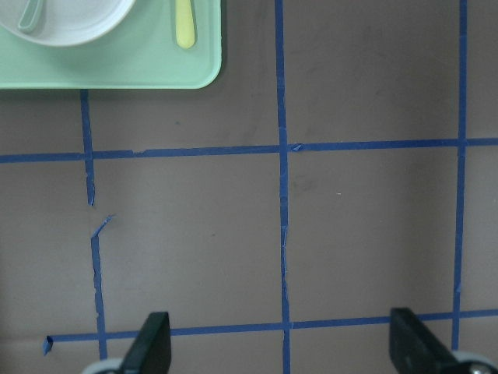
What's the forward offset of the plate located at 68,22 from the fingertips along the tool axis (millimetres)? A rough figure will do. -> 292 mm
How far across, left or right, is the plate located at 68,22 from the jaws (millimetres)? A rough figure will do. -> Left by 233 mm
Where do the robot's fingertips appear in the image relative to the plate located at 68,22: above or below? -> Below
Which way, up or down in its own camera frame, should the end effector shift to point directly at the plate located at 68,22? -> Up
